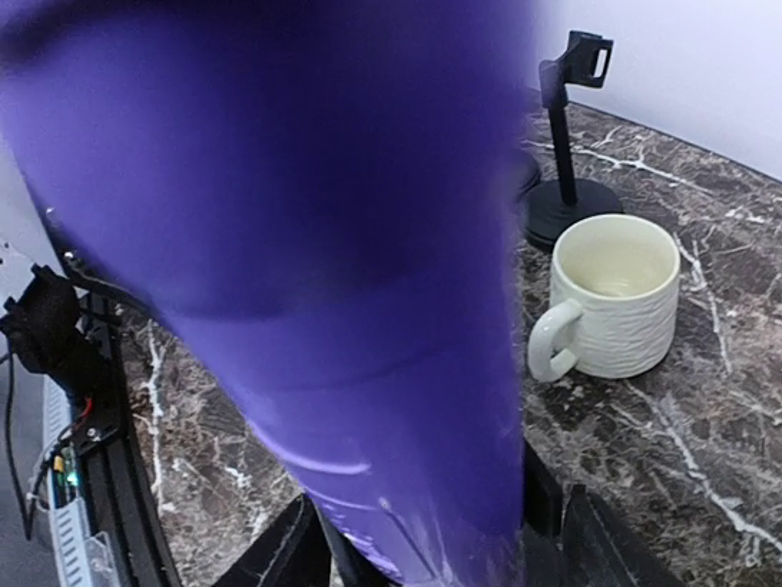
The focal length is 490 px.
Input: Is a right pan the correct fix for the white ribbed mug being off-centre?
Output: yes
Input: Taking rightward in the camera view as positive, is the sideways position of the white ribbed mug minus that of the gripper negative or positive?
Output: positive
